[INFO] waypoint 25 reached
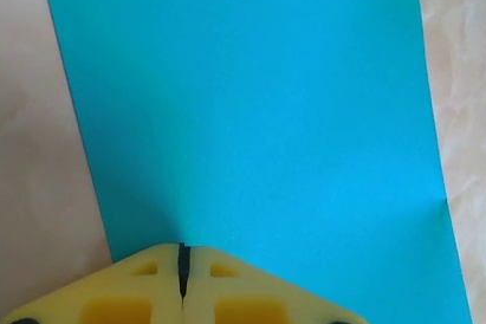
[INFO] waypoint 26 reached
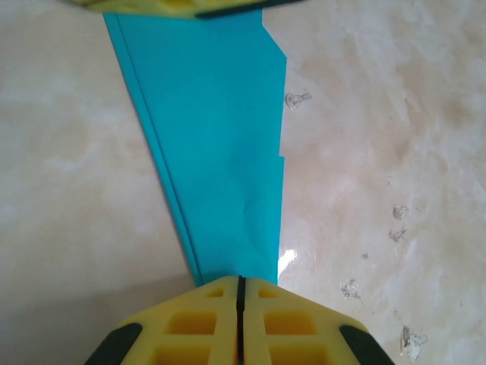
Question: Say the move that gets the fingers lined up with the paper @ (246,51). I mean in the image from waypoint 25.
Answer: Centering the claw on the paper @ (246,51) means moving it 1.3 cm right and 3.8 cm up.

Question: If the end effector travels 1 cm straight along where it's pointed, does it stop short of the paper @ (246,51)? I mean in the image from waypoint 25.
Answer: Yep.

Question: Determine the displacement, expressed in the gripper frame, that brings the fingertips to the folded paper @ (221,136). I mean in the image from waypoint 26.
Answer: Reaching the folded paper @ (221,136) means the fingers travel 0.6 cm left, 4.4 cm up and 2.3 cm forward.

